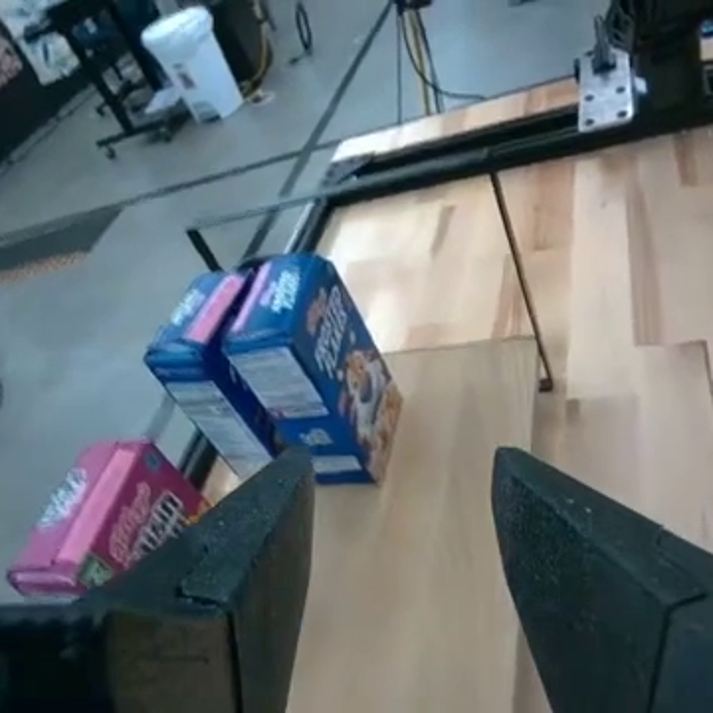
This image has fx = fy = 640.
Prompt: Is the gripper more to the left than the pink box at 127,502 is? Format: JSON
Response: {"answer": false}

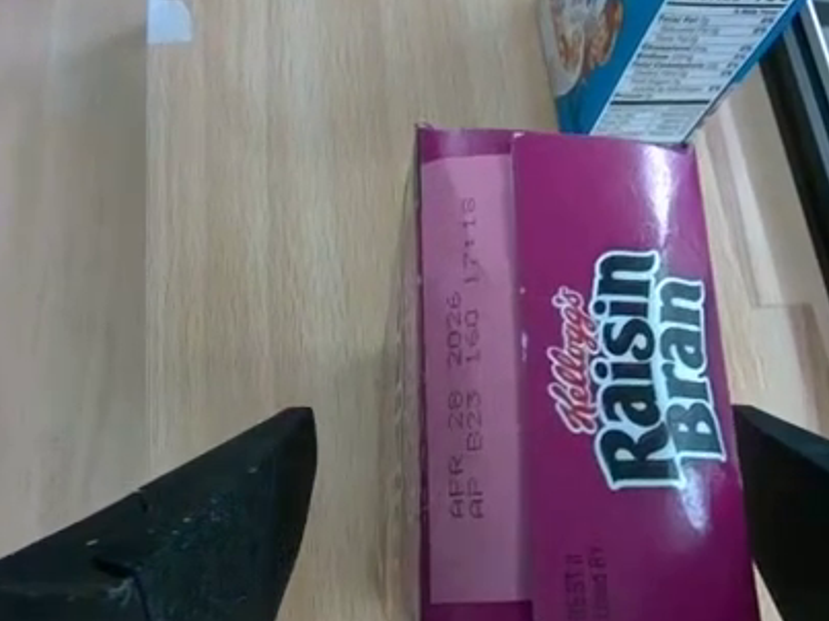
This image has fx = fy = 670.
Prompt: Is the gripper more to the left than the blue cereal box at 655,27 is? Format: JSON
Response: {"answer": true}

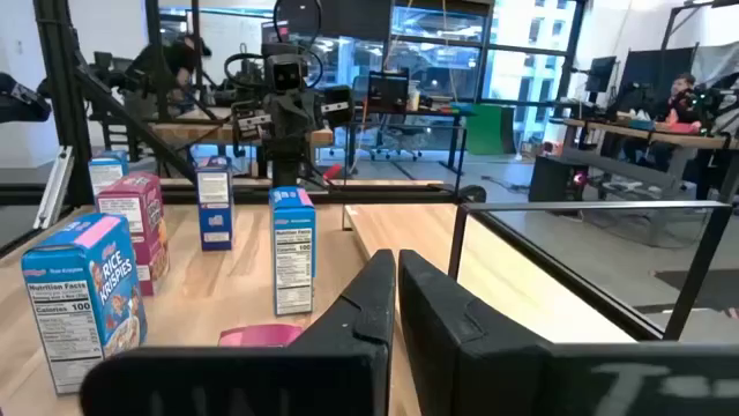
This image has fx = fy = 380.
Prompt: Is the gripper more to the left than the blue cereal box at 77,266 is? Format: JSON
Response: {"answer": false}

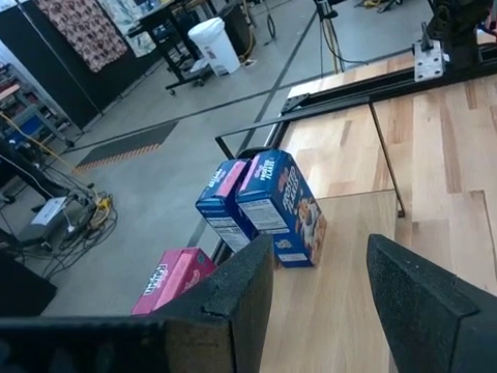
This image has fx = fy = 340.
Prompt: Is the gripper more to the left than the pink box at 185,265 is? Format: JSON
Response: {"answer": false}

